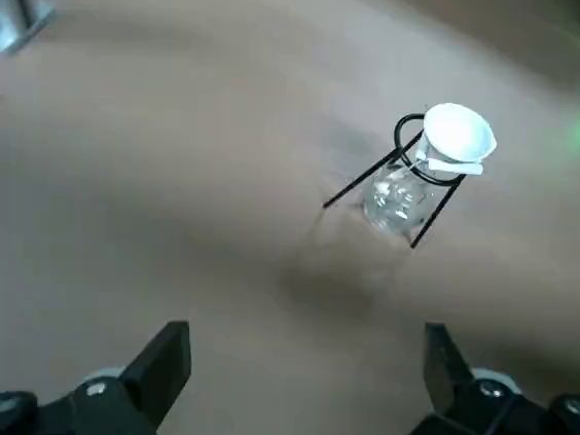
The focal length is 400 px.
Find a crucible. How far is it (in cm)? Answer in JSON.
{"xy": [460, 132], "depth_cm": 35.8}
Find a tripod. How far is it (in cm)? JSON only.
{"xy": [437, 211], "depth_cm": 41.9}
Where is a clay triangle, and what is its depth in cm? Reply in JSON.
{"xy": [454, 167], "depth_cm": 36.1}
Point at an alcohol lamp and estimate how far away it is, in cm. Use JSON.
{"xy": [397, 201], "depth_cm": 45.7}
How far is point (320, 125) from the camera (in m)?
0.512
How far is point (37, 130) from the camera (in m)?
0.375
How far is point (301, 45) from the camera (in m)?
0.572
